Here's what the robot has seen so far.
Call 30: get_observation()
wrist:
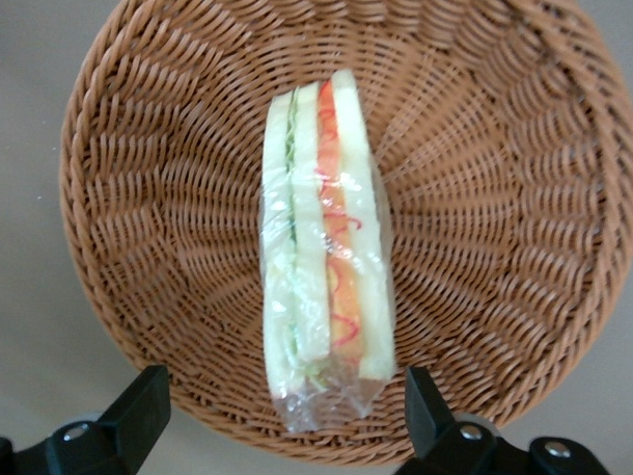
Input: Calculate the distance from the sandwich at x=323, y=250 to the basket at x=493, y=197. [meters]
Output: 0.13
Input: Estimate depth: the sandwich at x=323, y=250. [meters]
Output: 0.15
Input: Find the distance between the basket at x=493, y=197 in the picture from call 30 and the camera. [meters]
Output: 0.23
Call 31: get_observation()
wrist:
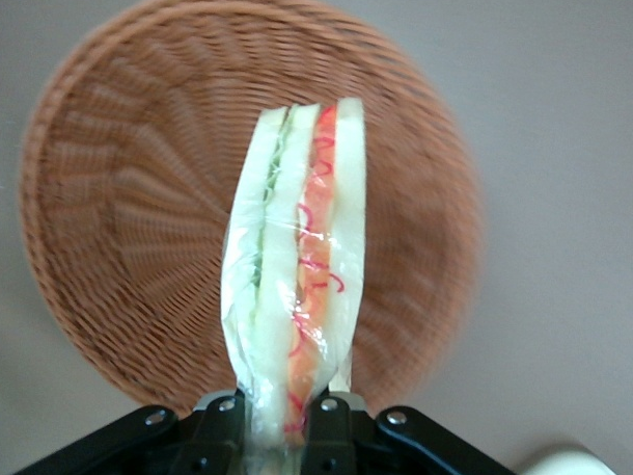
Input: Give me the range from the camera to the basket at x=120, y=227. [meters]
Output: 0.30
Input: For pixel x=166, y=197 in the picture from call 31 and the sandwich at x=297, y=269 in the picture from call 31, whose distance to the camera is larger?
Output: pixel x=166, y=197 in the picture from call 31
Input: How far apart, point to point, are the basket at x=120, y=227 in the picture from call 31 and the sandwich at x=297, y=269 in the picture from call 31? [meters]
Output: 0.23
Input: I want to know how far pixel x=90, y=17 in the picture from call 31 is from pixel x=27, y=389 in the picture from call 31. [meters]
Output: 0.33
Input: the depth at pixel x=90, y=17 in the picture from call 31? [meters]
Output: 0.28
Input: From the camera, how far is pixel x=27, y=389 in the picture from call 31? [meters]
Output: 0.37
